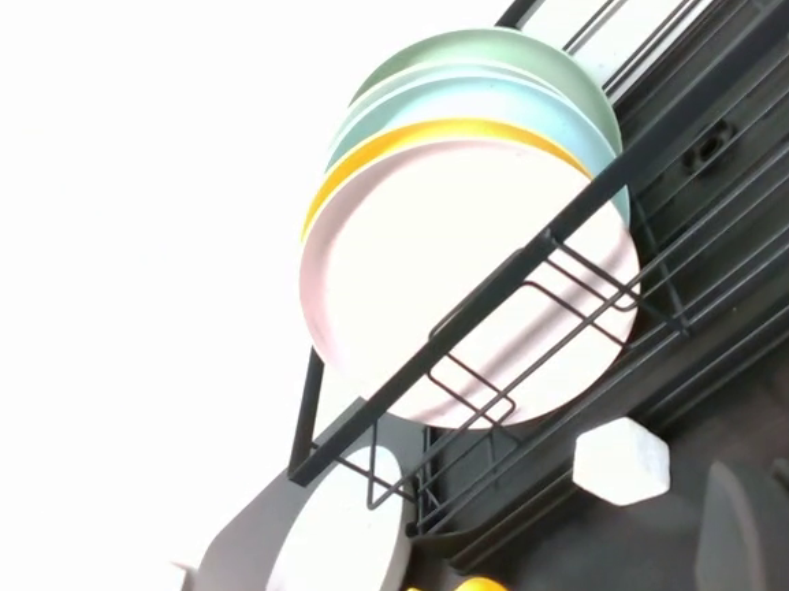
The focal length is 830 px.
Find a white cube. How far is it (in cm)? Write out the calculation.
Position in the image: (624, 461)
Edge pixels: (573, 461), (669, 461)
Size in the image = 669 - 573 = 96 px
Actual size ≈ 4.9 cm
Depth = focal length · actual size / size in the image = 830 · 4.9 / 96 = 42.4 cm
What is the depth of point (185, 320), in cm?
77.7
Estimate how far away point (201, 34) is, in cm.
62.3
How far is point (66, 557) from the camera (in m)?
0.939
